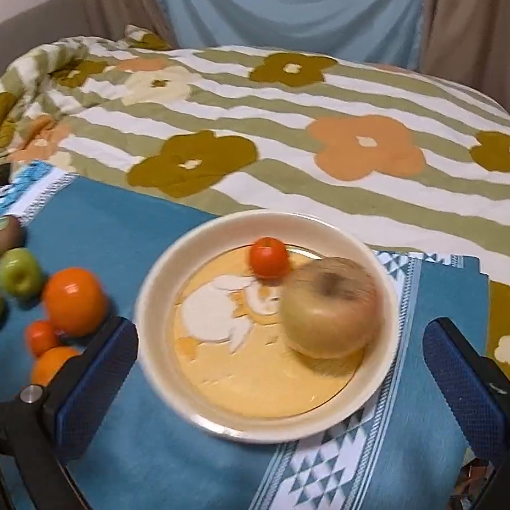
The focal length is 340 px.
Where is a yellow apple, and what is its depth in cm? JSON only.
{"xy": [331, 309], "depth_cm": 20.6}
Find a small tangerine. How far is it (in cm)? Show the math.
Pixel: (270, 257)
Edge pixels: (269, 237), (269, 281)
Span in the image = 281 − 237 = 44 px
True span ≈ 3.8 cm
Distance = focal length × true span ÷ span in the image = 340 × 3.8 ÷ 44 = 29.4 cm
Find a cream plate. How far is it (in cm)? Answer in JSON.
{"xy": [168, 378], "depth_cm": 21.3}
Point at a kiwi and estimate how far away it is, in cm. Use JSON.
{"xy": [7, 232], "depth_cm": 30.5}
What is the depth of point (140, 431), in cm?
20.5
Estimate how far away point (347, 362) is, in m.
0.238
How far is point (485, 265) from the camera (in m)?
0.507
